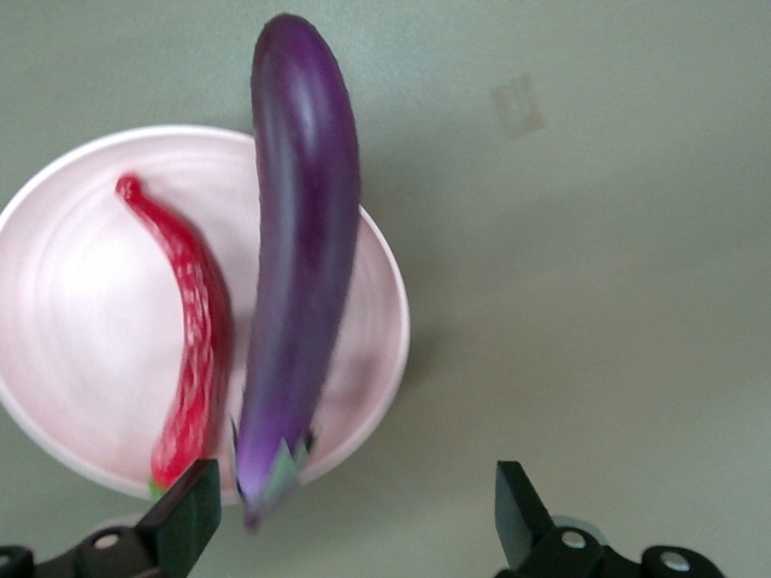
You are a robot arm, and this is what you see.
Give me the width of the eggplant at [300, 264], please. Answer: ~0.039 m.
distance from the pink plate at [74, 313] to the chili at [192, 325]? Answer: ~0.062 m.
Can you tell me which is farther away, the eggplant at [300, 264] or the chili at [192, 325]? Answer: The chili.
